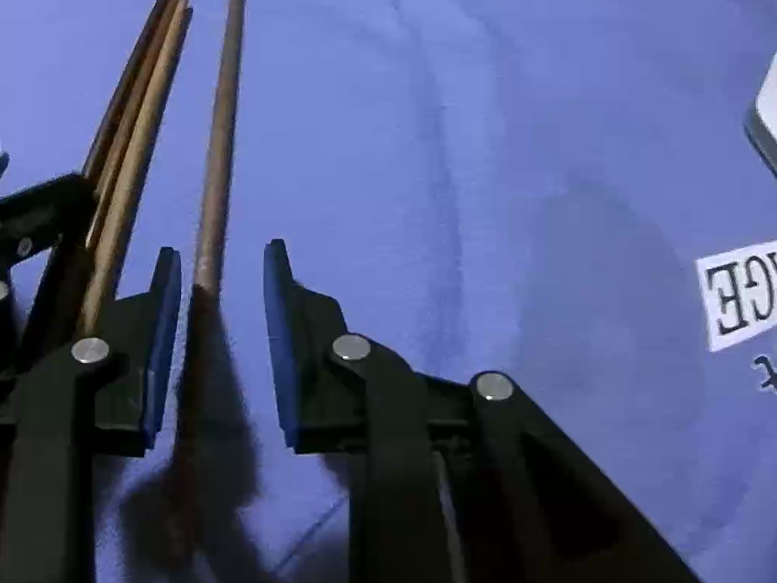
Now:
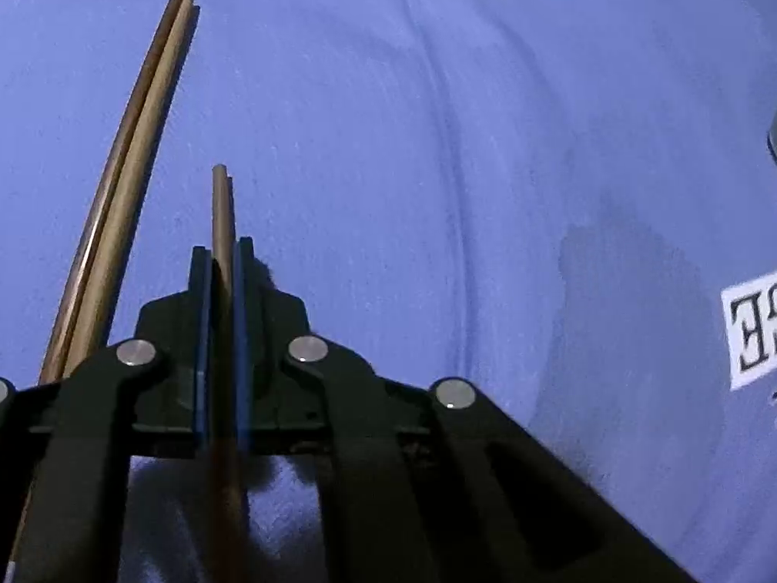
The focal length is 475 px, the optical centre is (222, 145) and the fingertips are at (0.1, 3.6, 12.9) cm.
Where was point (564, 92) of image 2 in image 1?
[544, 81]
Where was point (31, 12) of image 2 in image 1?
[55, 13]
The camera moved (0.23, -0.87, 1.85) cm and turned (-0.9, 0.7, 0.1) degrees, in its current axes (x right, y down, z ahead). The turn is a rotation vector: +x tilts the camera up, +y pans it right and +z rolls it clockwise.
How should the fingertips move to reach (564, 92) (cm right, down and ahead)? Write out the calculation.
Match in image 1: (544, 81)
Lens distortion: too large to triangulate
Depth by eye ≈ 13.6 cm
Right of the camera ≈ 12.2 cm
Down from the camera ≈ -1.9 cm
Offset = (right, down, depth) - fingertips = (12.2, -1.9, 13.6) - (0.1, 3.6, 12.9) = (12.1, -5.5, 0.7) cm
If I closed now, would that point be between the fingertips? no
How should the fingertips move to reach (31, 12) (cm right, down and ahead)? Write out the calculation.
Match in image 1: (55, 13)
Lens distortion: too large to triangulate
Depth by eye ≈ 21.7 cm
Right of the camera ≈ -9.6 cm
Down from the camera ≈ -6.6 cm
Offset = (right, down, depth) - fingertips = (-9.6, -6.6, 21.7) - (0.1, 3.6, 12.9) = (-9.7, -10.2, 8.8) cm
If I closed now, would that point be between the fingertips? no
